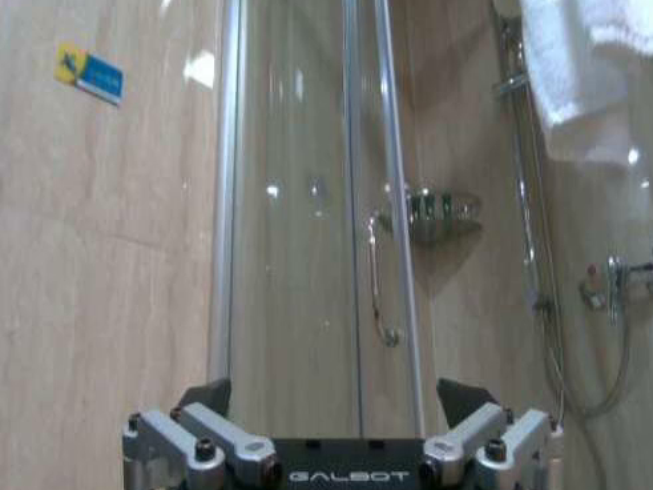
Between the surface at (16, 385) and the surface at (246, 384), the distance is 0.38 m.
Judging by eye, the surface at (412, 33) is 1.91 m from the camera.
In terms of distance to the camera, between the surface at (246, 384) and the surface at (495, 96) the larger belongs to the surface at (495, 96).
Relative to the surface at (16, 385), the surface at (446, 264) is further back by 0.94 m.
The camera sees the surface at (234, 330) at a depth of 0.91 m.
Looking through the camera, the surface at (568, 353) is about 1.25 m away.
